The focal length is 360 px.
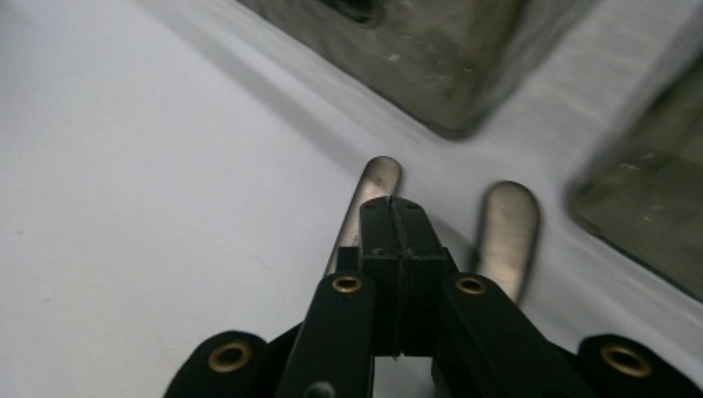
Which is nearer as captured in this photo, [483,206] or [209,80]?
[483,206]

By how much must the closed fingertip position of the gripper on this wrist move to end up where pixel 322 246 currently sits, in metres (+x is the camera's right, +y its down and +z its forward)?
(-0.018, 0.008, 0.001)

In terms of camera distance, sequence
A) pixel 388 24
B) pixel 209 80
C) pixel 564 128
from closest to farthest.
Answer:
pixel 388 24, pixel 564 128, pixel 209 80

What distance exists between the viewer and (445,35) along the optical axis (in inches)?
3.52

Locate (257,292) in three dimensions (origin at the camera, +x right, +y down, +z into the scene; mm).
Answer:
(-28, 29, 110)

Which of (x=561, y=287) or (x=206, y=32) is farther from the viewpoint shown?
(x=206, y=32)

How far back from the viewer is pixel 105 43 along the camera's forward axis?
0.164m

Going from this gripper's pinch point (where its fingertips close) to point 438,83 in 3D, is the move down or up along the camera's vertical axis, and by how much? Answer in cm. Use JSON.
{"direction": "up", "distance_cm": 4.0}

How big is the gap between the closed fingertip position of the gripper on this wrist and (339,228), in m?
0.013

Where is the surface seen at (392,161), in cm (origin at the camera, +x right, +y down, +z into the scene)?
(1.4, -1.3, 12.3)

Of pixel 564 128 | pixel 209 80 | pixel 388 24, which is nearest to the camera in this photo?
pixel 388 24

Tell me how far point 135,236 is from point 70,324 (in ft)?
0.105

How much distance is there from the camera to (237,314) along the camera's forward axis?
0.354 ft

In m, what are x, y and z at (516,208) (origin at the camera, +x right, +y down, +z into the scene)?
(0.049, 0.003, 0.107)

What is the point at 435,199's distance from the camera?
0.380 ft

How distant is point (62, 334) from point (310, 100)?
0.112m

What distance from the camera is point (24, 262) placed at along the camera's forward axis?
4.85 inches

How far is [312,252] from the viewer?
0.371ft

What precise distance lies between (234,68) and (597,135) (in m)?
0.137

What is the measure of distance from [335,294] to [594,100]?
118 millimetres

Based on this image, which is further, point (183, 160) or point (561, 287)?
point (183, 160)

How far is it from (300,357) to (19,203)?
0.475 ft

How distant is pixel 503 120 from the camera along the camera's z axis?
0.410ft

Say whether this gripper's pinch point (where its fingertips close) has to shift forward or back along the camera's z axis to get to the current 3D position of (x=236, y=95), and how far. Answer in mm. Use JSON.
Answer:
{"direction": "forward", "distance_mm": 30}

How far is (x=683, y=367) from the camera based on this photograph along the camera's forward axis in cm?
9.1

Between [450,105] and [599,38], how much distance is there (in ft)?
0.249

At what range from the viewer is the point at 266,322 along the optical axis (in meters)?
0.106
